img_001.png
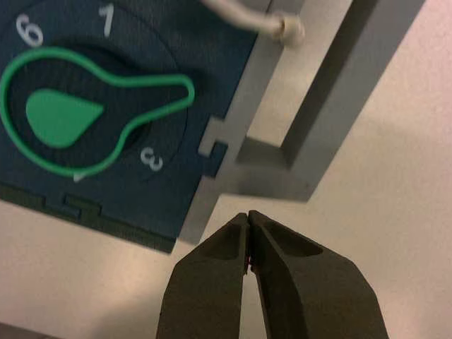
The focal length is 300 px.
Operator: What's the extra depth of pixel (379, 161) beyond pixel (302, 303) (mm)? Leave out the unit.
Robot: 144
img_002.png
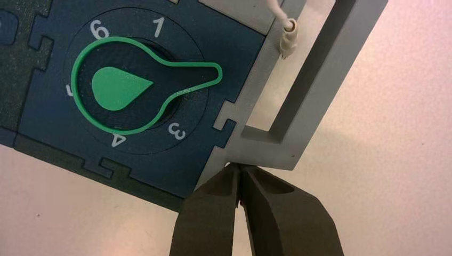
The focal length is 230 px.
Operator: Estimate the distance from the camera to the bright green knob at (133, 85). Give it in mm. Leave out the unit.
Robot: 109
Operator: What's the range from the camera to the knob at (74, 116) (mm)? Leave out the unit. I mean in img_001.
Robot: 95
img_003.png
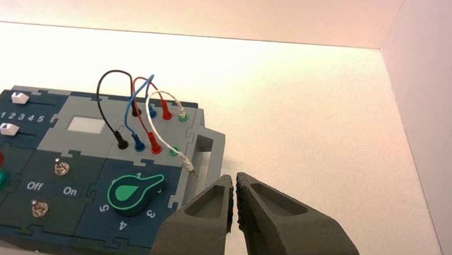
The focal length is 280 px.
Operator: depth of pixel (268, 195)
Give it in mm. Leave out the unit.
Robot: 108
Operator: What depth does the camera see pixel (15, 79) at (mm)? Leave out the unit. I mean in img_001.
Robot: 93
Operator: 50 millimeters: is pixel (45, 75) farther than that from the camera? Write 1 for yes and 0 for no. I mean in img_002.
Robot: 1
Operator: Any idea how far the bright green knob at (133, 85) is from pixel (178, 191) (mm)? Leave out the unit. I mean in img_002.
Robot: 63
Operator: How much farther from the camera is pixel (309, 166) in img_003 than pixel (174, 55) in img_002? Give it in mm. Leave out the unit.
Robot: 338
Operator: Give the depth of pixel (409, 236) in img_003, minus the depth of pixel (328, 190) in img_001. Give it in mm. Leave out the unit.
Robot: 155
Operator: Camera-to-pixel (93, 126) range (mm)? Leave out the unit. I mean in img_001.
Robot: 98
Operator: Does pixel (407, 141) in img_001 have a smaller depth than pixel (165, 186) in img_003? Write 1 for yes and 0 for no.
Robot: 1
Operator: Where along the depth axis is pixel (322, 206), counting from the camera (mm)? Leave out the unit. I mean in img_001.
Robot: 230
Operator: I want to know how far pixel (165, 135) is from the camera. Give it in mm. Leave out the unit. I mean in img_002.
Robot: 120
